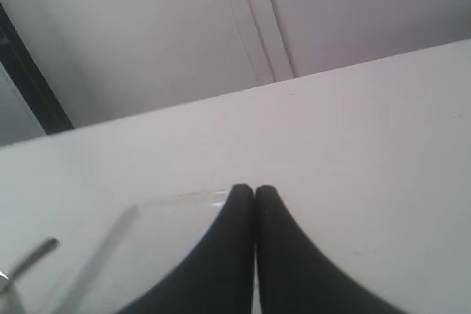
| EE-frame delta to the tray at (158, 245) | 10.4 cm to the left, 22.6 cm down, 26.2 cm forward |
